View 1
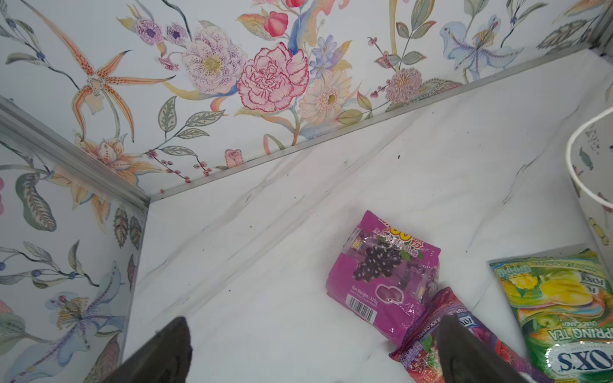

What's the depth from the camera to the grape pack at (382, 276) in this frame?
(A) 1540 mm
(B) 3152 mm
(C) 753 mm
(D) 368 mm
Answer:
D
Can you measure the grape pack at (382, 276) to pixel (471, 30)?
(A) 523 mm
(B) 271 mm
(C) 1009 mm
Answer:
A
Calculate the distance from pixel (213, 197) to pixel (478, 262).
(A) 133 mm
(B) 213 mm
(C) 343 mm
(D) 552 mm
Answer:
D
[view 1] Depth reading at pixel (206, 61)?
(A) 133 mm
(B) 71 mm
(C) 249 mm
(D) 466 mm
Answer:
D
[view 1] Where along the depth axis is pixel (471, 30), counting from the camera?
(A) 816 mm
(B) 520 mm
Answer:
B
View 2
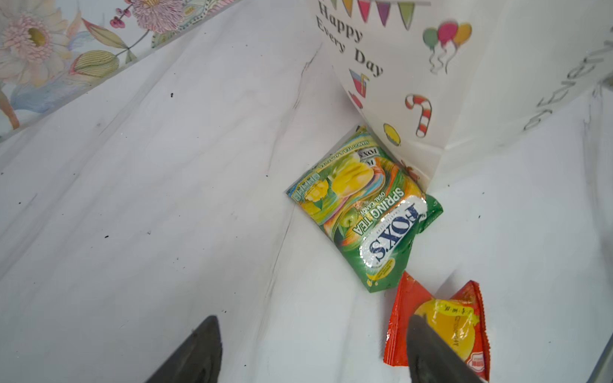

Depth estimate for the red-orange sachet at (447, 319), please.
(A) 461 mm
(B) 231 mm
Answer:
B
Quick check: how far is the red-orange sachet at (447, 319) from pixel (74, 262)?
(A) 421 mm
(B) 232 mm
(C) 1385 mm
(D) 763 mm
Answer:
A
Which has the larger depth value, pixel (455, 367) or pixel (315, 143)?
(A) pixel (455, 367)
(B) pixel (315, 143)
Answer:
B
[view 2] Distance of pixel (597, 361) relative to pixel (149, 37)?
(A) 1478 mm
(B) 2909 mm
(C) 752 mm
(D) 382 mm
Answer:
C
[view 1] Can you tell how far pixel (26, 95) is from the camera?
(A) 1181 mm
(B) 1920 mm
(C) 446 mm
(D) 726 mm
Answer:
C
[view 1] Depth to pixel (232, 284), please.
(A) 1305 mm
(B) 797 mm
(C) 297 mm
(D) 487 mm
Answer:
D
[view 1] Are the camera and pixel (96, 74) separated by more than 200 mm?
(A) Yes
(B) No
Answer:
A
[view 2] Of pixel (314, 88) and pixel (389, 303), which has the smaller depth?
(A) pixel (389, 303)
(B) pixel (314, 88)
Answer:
A
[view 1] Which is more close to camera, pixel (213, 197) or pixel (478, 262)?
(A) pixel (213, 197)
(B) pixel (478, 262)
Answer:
B
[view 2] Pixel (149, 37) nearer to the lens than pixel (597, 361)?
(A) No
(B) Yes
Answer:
A
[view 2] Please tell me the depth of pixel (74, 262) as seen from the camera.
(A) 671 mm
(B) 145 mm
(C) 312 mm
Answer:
C
